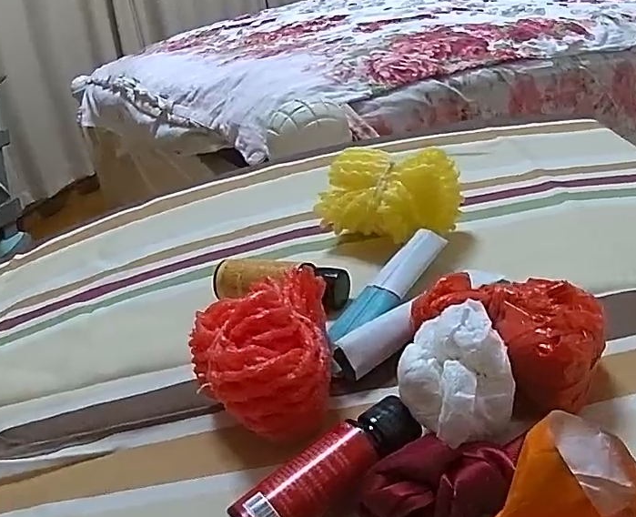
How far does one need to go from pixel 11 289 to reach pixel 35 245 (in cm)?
7.7

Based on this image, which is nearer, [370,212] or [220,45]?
[370,212]

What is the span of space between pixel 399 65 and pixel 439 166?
0.47m

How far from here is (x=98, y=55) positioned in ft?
8.20

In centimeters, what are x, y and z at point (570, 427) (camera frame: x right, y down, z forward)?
(4.9, 3.2, 9.7)

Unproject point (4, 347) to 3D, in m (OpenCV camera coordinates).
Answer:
(-0.221, 0.044, 0.339)

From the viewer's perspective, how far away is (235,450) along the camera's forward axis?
208mm

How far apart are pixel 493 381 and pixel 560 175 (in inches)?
9.00

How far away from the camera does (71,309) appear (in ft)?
1.15

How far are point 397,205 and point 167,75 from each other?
0.89m

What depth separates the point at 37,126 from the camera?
2.48 meters

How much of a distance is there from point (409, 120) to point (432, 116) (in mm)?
37

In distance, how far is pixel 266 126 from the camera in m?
0.63

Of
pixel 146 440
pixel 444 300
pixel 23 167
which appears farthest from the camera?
pixel 23 167

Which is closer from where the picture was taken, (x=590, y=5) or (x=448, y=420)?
(x=448, y=420)

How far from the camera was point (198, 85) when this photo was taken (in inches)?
32.60

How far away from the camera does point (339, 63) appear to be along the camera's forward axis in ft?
2.31

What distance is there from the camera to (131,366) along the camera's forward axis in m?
0.28

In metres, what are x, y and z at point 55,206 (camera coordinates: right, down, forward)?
(-1.383, -0.337, 2.696)

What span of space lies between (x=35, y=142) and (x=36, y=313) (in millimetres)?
2563

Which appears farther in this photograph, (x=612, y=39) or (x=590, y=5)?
(x=590, y=5)

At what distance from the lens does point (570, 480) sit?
3.49 inches

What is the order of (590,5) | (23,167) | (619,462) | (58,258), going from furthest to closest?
(23,167)
(590,5)
(58,258)
(619,462)
